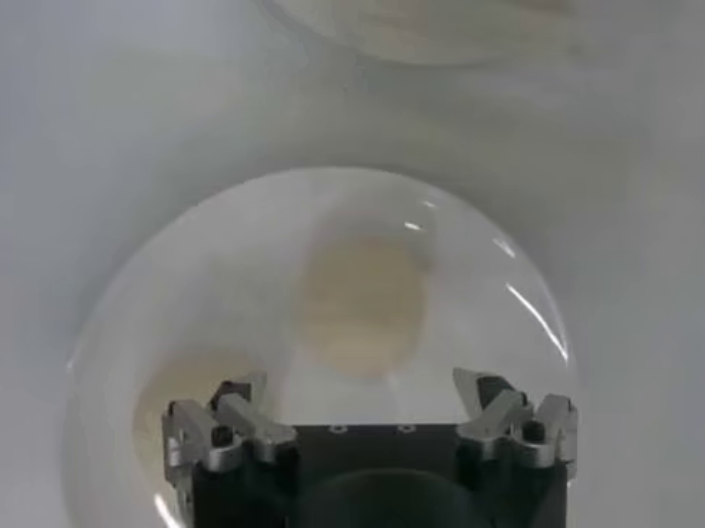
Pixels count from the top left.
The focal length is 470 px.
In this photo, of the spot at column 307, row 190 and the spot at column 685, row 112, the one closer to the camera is the spot at column 307, row 190.
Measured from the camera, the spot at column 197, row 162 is 27.9 cm away.
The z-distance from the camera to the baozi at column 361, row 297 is 29.3 cm.
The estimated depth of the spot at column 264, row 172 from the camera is 28.6 cm.
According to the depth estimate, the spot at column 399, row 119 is 29.9 cm from the camera.
